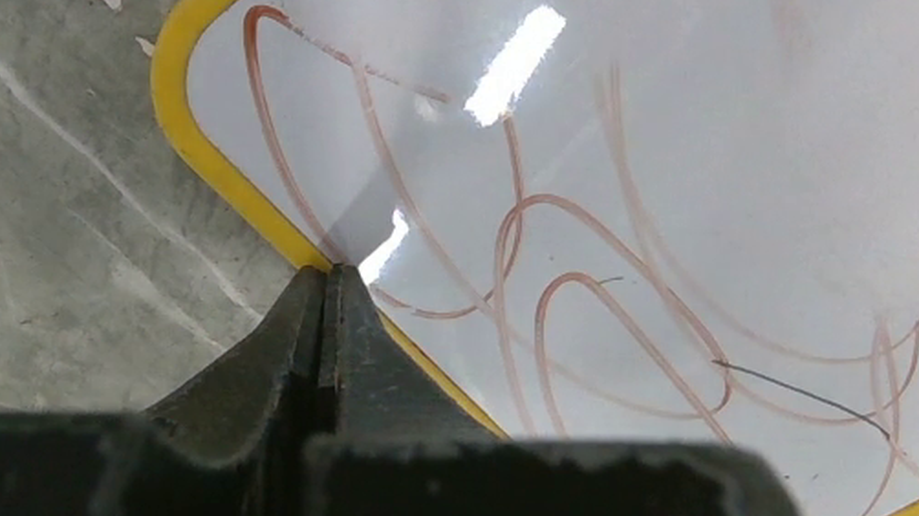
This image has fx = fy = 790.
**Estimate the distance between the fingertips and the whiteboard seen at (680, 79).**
Roughly 7.3 cm.

